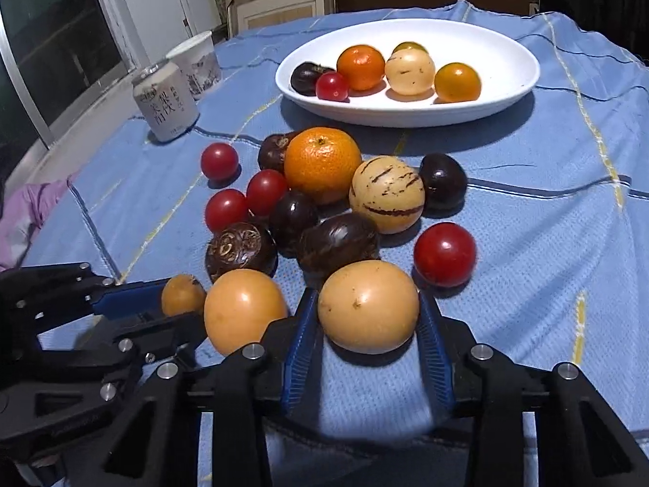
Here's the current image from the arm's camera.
> If a sheet slid horizontally across the camera's lens and covered the pale yellow round fruit seen at (368, 302) before the dark brown fruit seen at (245, 245), which side did it come in from, right or left?
right
> Where would you grab the tomato seen at (446, 250), its left or right side, to pull it in toward the middle of the image?
left
> Suppose a hand passes sideways just in front of the lens, blocking the pale orange round fruit seen at (323, 158) later than the tomato seen at (446, 250). From which side, right or left, did it enter?
right
> If the image were rotated 180 degrees in its own plane, which side of the dark brown fruit seen at (245, 245) would the pale yellow round fruit seen at (368, 302) be on, left or right?
left
> A scanner reads this picture one horizontal line at a time, beginning with the top line. Which of the pale yellow round fruit seen at (368, 302) or the pale orange round fruit seen at (323, 158) does it reach first?
the pale orange round fruit
> If an ultrasonic sensor beside the lens pinged both, which echo would return last: the pale yellow round fruit seen at (368, 302) or the pale orange round fruit seen at (323, 158)?
the pale orange round fruit
